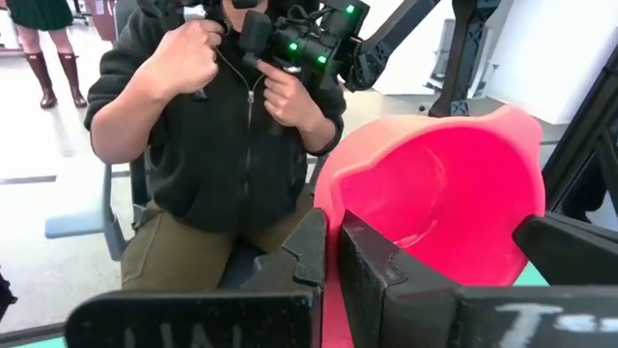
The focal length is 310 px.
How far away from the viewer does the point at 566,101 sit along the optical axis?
12.291 ft

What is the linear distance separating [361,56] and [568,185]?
15.44 inches

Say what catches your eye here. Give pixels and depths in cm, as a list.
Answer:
- seated person (222, 135): 65.7 cm

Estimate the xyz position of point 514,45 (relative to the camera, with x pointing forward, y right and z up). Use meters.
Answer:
(3.821, 2.561, 1.569)

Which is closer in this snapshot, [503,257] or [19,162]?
[503,257]

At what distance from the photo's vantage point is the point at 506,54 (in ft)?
12.832

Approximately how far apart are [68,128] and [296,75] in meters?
2.930

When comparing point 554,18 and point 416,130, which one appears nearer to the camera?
point 416,130

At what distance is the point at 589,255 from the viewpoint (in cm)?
9.0

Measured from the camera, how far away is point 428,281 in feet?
0.195

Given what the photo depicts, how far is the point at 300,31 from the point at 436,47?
389.6 cm

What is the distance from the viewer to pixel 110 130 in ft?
1.582

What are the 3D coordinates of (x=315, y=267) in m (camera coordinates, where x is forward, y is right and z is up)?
(0.066, 0.002, -0.020)

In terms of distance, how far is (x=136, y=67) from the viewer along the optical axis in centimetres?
57.2

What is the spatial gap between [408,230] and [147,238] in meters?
0.739

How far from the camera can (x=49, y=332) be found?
1.151 feet

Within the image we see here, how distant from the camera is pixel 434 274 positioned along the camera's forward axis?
63mm

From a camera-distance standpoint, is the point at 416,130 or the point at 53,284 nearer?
the point at 416,130
